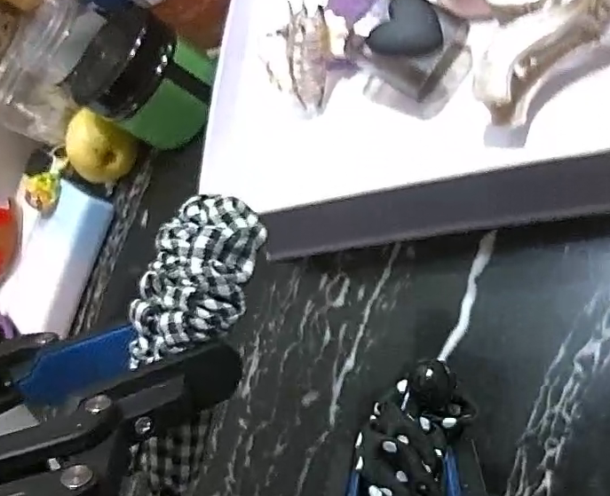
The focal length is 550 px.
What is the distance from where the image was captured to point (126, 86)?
302 millimetres

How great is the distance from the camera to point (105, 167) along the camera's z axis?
365mm

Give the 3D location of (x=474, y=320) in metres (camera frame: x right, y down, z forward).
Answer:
(0.070, 0.030, 0.219)

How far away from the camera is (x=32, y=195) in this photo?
36.6cm

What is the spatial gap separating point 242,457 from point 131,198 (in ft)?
0.670

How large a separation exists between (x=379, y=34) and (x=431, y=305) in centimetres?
12.4

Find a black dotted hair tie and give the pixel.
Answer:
(407, 468)

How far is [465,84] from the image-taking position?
24.8 cm

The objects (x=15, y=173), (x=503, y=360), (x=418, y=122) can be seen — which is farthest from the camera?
(x=15, y=173)

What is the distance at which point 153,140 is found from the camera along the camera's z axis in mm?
349

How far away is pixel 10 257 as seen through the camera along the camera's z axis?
1.320ft

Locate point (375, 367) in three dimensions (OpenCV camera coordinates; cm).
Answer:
(3.1, 5.3, 23.9)

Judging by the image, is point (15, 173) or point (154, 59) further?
point (15, 173)

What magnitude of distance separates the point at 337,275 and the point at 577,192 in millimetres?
121

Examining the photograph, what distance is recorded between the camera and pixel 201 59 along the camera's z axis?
334 millimetres

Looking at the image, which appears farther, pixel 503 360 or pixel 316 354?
pixel 316 354

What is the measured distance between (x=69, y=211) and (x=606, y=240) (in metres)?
0.341

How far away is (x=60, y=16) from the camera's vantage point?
319 millimetres
